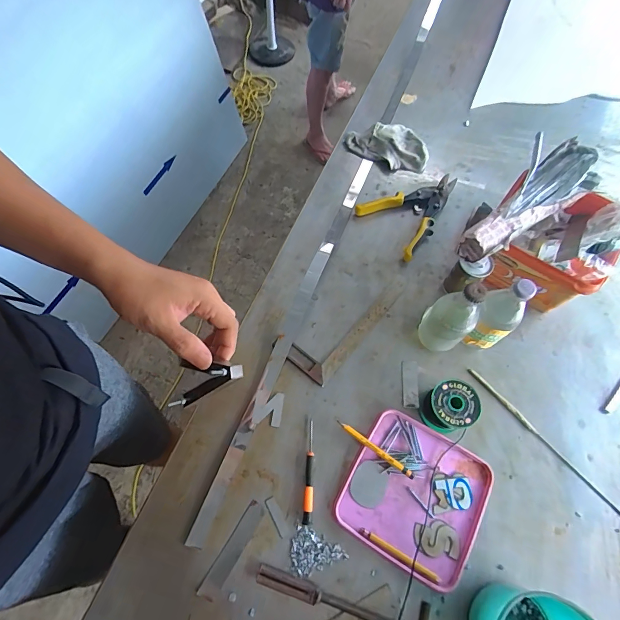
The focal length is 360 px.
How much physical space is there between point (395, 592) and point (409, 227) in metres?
0.607

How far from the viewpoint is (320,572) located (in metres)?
0.486

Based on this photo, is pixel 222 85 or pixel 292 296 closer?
pixel 292 296

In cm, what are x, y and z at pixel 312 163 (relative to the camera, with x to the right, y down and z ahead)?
(1.5, -72.9, 178.7)

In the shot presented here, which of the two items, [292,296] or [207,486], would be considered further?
[292,296]

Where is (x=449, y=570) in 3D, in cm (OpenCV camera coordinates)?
(18.8, 35.2, 48.4)

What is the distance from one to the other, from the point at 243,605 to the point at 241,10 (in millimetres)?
2840

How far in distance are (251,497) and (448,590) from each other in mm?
289

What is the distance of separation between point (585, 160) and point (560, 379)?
366mm

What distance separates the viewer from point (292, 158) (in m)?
1.842

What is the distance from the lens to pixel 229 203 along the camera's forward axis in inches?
68.58

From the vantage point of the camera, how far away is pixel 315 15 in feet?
4.291

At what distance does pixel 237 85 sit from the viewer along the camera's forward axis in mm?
2007

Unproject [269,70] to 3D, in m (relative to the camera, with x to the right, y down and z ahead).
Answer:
(-0.230, -1.357, 2.033)

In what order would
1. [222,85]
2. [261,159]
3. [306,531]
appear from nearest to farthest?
[306,531], [222,85], [261,159]

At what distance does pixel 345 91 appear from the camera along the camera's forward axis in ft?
6.551

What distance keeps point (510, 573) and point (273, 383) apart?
16.58 inches

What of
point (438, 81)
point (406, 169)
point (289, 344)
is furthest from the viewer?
point (438, 81)

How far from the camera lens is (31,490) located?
0.424 metres

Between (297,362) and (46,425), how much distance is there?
347 mm

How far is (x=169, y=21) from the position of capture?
147.8 cm

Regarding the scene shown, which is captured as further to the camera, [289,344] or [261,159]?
[261,159]

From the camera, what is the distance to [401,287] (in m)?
0.674
